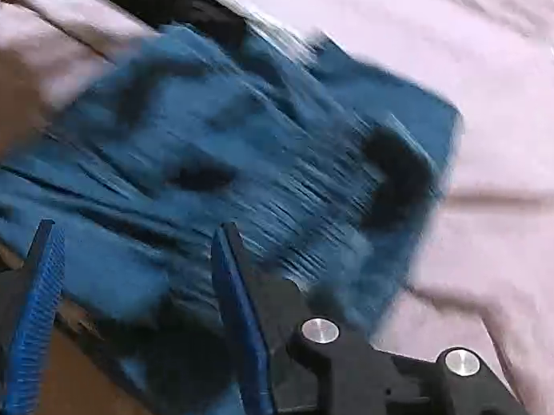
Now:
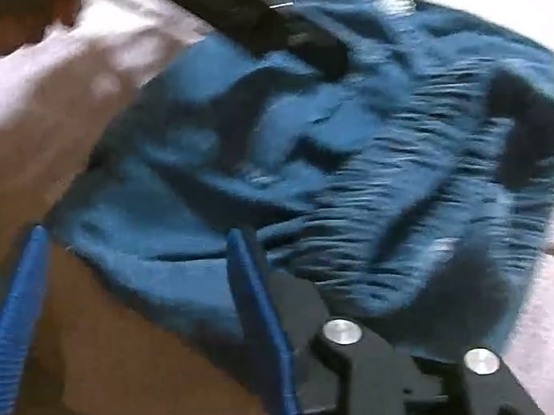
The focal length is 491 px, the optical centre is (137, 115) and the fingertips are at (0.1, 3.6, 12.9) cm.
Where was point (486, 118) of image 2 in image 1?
[355, 165]
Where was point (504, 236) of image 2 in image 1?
[354, 278]
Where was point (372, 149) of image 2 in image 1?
[249, 184]
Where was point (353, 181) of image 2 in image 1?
[230, 213]
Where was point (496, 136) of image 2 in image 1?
[362, 182]
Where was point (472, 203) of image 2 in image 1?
[332, 243]
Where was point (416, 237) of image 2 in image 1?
[285, 270]
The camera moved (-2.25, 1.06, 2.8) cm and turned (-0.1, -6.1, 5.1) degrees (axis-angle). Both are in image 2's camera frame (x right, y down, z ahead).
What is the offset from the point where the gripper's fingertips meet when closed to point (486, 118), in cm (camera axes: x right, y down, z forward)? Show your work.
In image 1: (355, 165)
Lens distortion: too large to triangulate
Depth by eye ~ 14.6 cm
Right of the camera ~ 12.7 cm
Down from the camera ~ 0.1 cm
From the fingertips = (right, down, depth) - fingertips = (12.7, 0.1, 14.6) - (0.1, 3.6, 12.9) = (12.6, -3.5, 1.7) cm
Would the fingertips close on that exact spot? no
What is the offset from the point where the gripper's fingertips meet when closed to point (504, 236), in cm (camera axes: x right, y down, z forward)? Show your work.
In image 1: (354, 278)
Lens distortion: too large to triangulate
Depth by eye ~ 12.2 cm
Right of the camera ~ 11.8 cm
Down from the camera ~ 3.9 cm
From the fingertips = (right, down, depth) - fingertips = (11.8, 3.9, 12.2) - (0.1, 3.6, 12.9) = (11.7, 0.3, -0.7) cm
Would the fingertips close on that exact spot? no
